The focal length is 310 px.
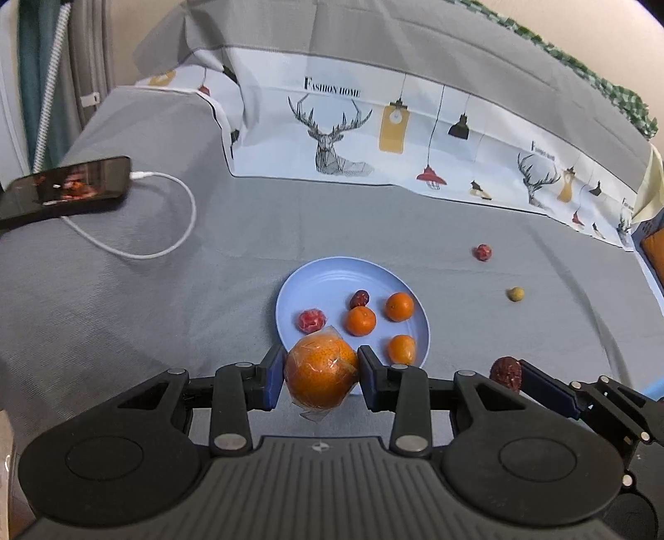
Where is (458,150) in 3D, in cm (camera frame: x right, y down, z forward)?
(33.5, -31.2, 66.6)

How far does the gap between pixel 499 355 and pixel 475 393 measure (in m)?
0.400

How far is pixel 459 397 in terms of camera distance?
3.19 inches

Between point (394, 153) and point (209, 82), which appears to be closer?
point (209, 82)

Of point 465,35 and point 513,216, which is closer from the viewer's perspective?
point 465,35

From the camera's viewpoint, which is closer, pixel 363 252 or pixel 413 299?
pixel 413 299

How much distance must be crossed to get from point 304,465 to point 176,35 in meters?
0.781

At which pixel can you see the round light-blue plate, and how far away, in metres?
(333,273), 0.424 metres

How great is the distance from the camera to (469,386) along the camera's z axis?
0.275 feet

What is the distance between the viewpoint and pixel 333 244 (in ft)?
1.572

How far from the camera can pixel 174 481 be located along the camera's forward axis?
0.144 feet

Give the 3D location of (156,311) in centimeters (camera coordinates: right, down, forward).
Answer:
(-16.4, 3.4, 27.1)

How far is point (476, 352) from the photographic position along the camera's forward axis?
399 mm

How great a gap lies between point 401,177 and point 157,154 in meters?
0.507

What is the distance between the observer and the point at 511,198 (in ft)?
2.284

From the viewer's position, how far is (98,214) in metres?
0.223

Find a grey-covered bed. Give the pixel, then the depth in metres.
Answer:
(166, 312), 0.289 metres

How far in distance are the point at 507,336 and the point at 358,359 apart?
412mm

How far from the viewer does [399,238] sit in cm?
52.0
